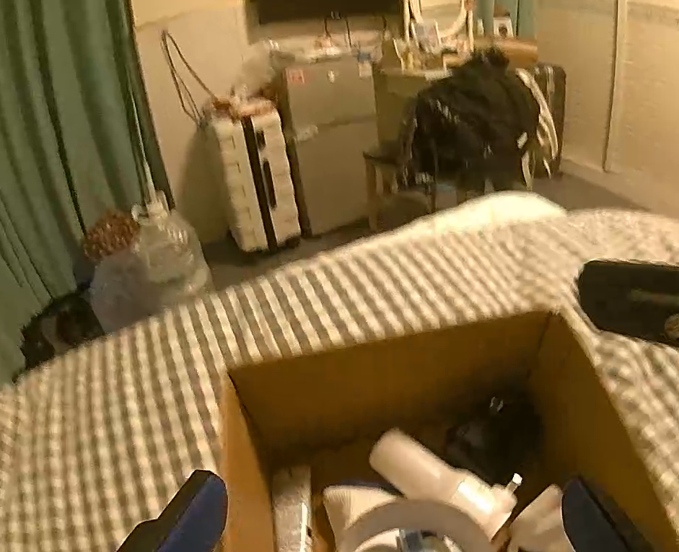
Q: For this image, determine the depth of the spot at pixel (190, 180). Give it in m.
A: 2.04
Q: How far back from the lens is the spot at pixel (602, 98), in m?
A: 2.09
Q: Which has the larger depth value, the spot at pixel (465, 234) or the spot at pixel (253, 202)?
A: spot at pixel (253, 202)
Q: Tell me the distance from the camera to the spot at pixel (651, 188). Give it in m.
A: 1.97
Q: How far are the spot at pixel (602, 98) and the spot at pixel (261, 71) from each other, in m?
A: 1.83
Q: What distance is the spot at pixel (208, 110) from the camera at, in m?
A: 1.86
Q: Quick one: depth of the spot at pixel (261, 71), in m?
A: 1.94
